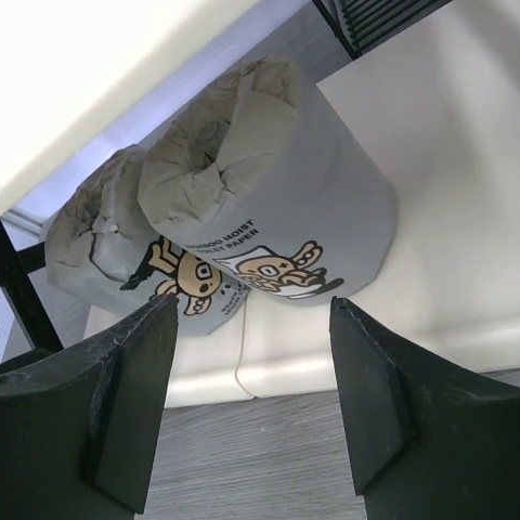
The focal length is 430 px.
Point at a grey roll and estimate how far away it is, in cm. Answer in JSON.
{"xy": [258, 181], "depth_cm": 17.3}
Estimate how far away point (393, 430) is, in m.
0.081
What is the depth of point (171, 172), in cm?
20.9
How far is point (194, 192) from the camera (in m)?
0.185
